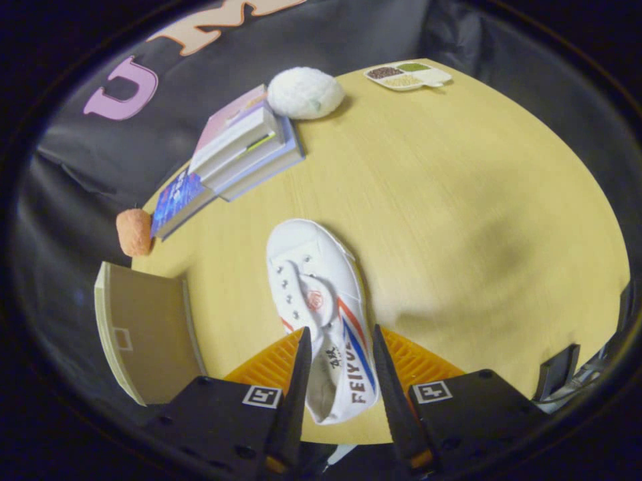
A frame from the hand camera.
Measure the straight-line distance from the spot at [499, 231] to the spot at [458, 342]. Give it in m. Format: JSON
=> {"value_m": 0.143}
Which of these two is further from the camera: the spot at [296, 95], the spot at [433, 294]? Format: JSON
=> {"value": "spot at [296, 95]"}
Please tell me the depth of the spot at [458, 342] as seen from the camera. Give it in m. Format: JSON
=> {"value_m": 0.167}
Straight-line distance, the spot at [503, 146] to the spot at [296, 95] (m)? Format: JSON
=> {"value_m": 0.325}
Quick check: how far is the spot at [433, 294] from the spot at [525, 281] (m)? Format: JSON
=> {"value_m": 0.111}
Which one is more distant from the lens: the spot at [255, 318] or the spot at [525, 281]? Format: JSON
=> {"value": "spot at [255, 318]"}
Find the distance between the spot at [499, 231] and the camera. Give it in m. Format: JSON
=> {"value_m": 0.180}
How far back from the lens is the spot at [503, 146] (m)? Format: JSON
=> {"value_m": 0.196}
